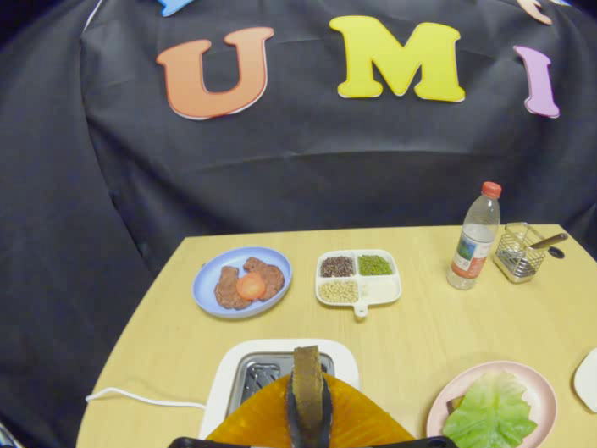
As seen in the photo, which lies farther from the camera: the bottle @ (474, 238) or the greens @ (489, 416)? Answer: the bottle
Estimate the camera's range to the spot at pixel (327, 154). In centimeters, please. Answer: approx. 71.1 centimeters
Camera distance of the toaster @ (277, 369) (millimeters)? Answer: approx. 197 millimeters
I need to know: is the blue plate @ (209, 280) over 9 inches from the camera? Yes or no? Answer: yes
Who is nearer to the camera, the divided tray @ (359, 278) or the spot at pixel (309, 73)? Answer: the divided tray @ (359, 278)
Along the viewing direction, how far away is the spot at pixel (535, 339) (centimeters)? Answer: approx. 29.4 centimeters
